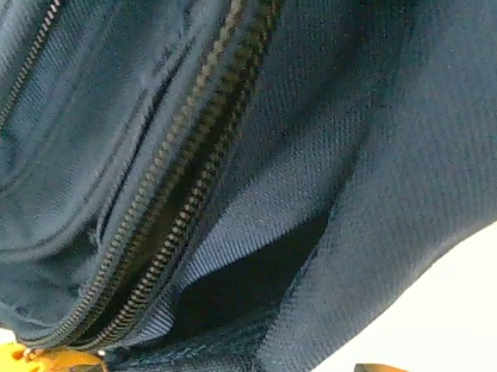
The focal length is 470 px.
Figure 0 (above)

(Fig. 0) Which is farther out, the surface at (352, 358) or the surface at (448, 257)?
surface at (352, 358)

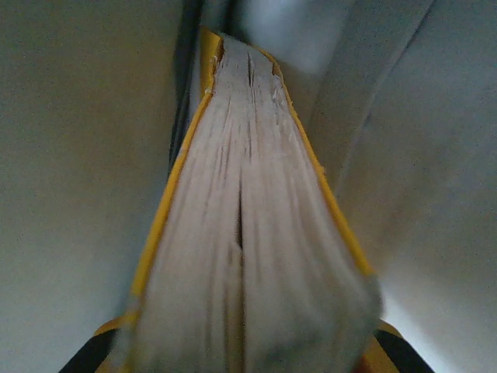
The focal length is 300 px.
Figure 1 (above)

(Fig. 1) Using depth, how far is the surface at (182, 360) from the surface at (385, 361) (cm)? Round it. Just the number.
4

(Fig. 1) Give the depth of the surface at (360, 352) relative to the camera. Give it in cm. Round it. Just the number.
6

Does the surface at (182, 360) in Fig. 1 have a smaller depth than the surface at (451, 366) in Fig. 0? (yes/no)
yes

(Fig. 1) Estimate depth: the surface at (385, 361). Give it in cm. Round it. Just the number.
5

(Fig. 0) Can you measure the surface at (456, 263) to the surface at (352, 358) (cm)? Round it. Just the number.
5

